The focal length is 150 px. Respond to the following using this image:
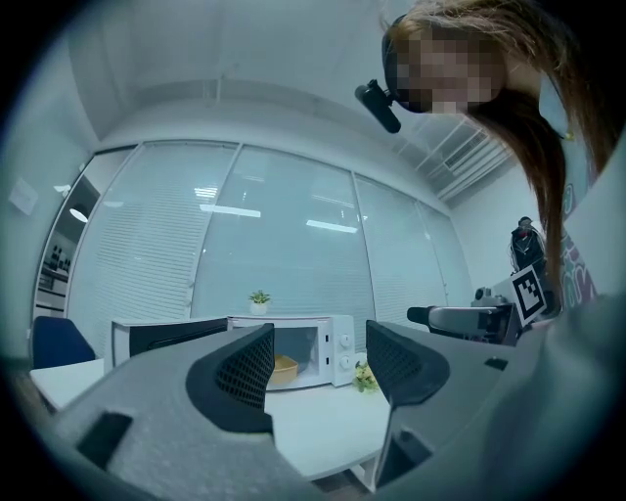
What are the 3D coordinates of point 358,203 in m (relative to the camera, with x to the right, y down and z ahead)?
(0.355, -0.417, 1.210)

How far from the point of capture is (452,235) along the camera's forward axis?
183.5 centimetres

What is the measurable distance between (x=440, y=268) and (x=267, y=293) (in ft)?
5.80

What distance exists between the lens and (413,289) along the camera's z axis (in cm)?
109.5

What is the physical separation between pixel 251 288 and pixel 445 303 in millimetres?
1791

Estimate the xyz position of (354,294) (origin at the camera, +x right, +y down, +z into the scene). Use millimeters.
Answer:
(234, 267, 891)

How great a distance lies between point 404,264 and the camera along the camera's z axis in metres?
1.15

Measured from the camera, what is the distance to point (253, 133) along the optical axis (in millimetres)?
1100

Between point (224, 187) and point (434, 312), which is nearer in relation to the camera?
point (434, 312)

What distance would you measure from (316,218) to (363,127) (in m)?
1.91

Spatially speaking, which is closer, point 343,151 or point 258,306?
point 258,306

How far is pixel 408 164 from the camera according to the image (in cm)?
205.6

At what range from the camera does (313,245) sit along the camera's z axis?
36.11 inches

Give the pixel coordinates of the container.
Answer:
[284,368]

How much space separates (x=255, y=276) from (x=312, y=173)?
940mm

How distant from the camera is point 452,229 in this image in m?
1.92

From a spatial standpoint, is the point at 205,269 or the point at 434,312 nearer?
the point at 434,312

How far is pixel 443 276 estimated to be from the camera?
1.35 meters
